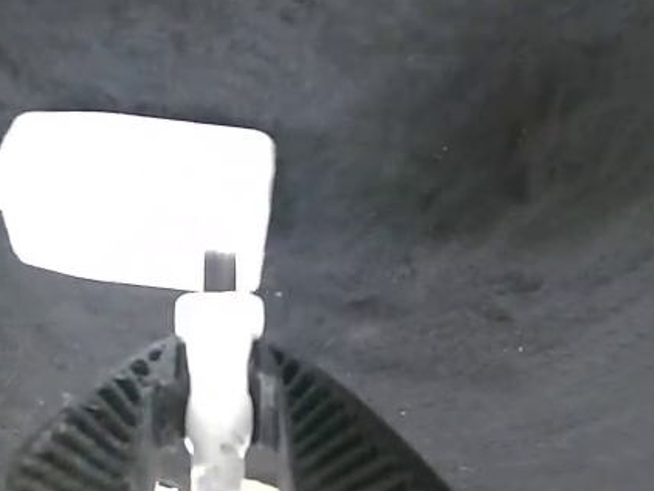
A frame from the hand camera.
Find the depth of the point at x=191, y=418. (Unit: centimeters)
12.5 cm
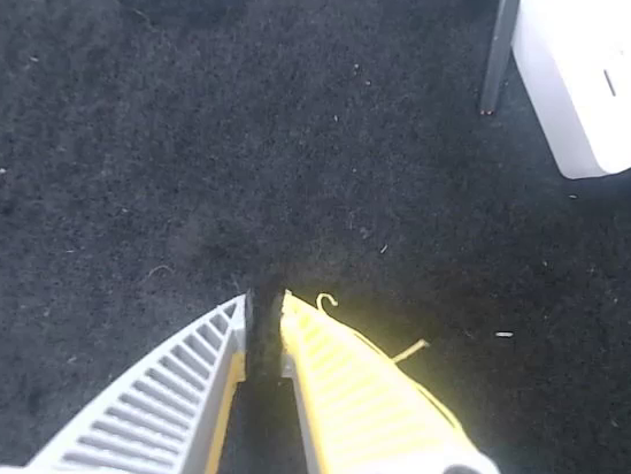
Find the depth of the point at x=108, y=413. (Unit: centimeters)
8.7 cm
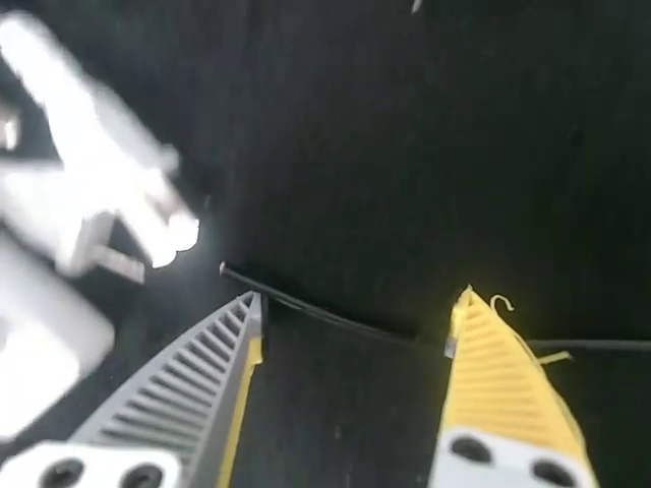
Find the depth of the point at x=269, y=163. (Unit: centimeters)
10.8 cm
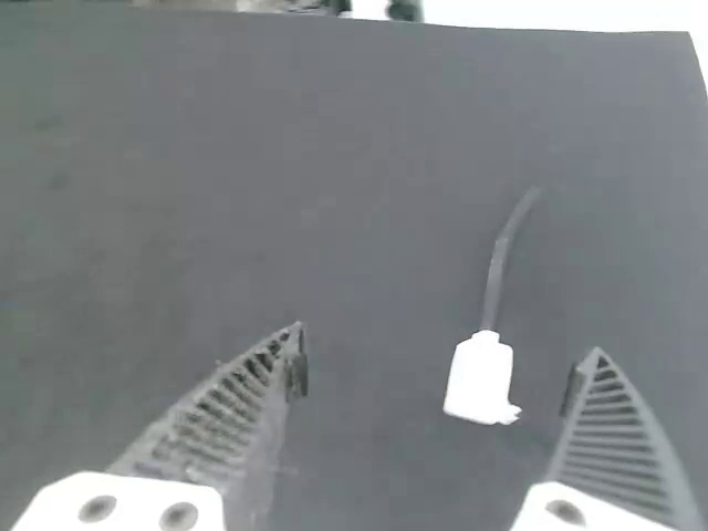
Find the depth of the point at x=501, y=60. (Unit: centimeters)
39.4 cm
